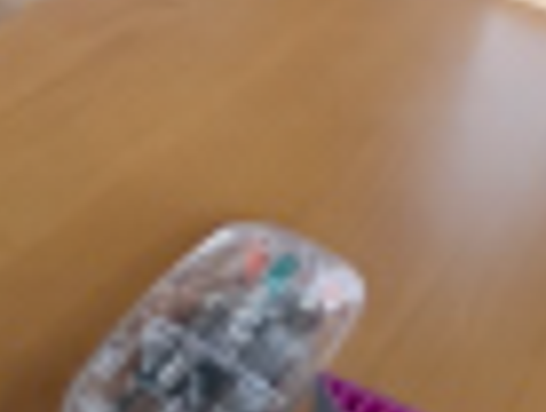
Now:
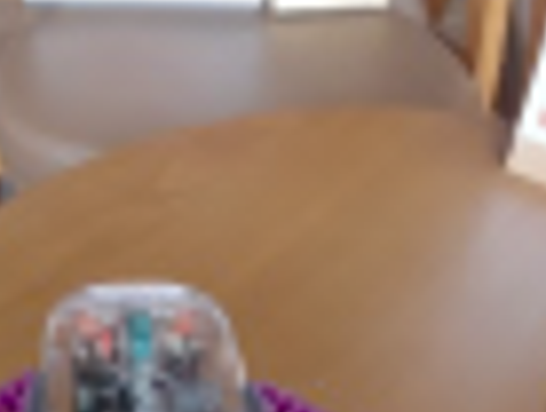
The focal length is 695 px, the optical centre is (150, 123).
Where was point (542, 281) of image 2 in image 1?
out of view
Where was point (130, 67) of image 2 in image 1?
out of view
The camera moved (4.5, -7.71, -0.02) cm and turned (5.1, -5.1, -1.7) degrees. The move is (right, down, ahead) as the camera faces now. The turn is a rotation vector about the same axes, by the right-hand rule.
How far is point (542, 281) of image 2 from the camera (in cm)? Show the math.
In image 1: out of view, so can't triangulate
Estimated depth ~ 34.2 cm
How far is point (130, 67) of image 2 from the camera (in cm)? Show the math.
In image 1: out of view, so can't triangulate
Estimated depth ~ 73.6 cm
